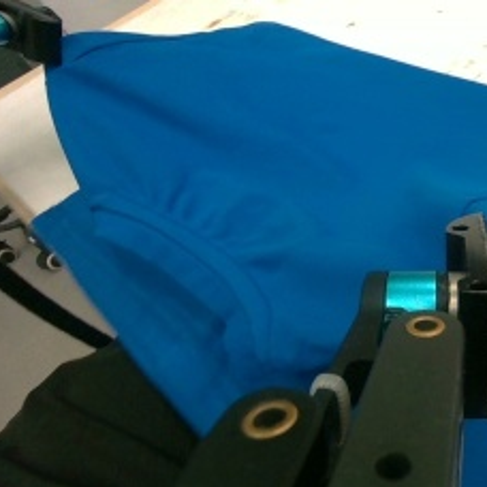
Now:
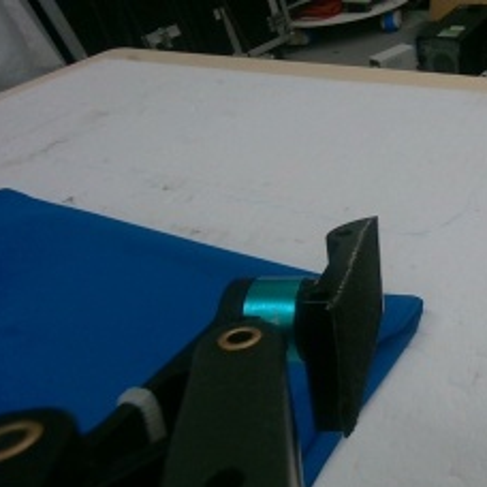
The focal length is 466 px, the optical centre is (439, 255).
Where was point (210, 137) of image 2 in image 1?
out of view
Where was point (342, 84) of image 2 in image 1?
out of view
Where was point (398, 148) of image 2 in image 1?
out of view
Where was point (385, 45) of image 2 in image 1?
out of view
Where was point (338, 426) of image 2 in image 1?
on the gripper
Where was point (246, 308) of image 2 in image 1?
on the gripper
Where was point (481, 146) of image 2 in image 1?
out of view
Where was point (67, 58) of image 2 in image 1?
out of view
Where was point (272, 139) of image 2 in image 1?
out of view
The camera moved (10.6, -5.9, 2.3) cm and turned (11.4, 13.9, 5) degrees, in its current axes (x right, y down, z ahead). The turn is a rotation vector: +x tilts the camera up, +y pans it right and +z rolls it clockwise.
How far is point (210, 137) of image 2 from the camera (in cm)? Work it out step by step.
Same point in image 1: out of view, so can't triangulate
Depth by eye: about 40.9 cm
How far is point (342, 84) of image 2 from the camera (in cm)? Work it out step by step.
Same point in image 1: out of view, so can't triangulate
Depth by eye: about 46.9 cm
